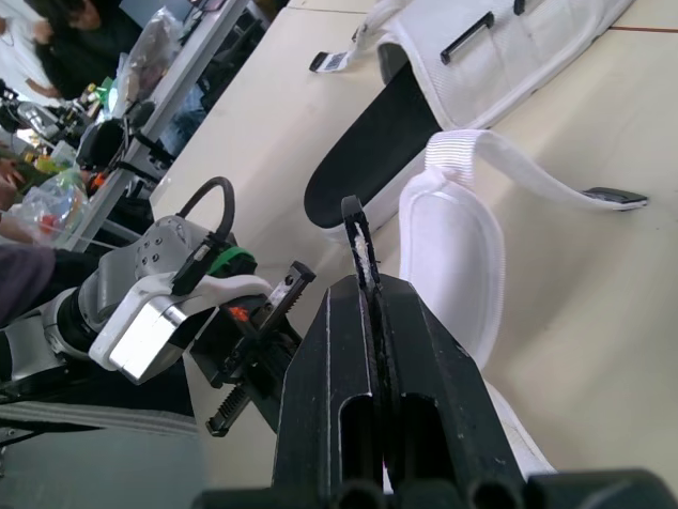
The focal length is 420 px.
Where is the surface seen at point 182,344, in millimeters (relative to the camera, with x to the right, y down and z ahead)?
(-78, 45, 206)

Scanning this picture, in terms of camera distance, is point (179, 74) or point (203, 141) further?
point (179, 74)

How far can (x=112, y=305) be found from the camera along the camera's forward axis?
0.28 meters

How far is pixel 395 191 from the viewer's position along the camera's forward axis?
27.4cm

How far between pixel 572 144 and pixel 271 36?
2.144 ft

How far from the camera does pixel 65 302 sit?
0.32 metres

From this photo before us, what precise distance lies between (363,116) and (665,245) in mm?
222

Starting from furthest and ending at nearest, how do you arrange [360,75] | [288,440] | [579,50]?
1. [360,75]
2. [579,50]
3. [288,440]

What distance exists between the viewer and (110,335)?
7.37 inches

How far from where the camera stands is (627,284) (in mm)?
172

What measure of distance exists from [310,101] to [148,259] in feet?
0.95

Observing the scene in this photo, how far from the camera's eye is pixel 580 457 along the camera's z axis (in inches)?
6.16

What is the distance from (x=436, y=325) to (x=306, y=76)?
0.51 m

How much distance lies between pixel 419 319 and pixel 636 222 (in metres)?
0.16

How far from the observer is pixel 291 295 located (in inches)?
8.77

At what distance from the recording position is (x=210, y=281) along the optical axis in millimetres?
216

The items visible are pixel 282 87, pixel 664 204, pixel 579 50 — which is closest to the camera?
pixel 664 204

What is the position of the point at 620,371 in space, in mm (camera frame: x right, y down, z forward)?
(110, 46, 160)

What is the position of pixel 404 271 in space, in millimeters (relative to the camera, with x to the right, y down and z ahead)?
(25, 7, 159)

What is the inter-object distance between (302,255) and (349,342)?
28.4 centimetres

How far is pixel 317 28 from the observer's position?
573 mm

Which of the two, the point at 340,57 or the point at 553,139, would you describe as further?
the point at 340,57

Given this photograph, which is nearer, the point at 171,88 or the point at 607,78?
the point at 607,78
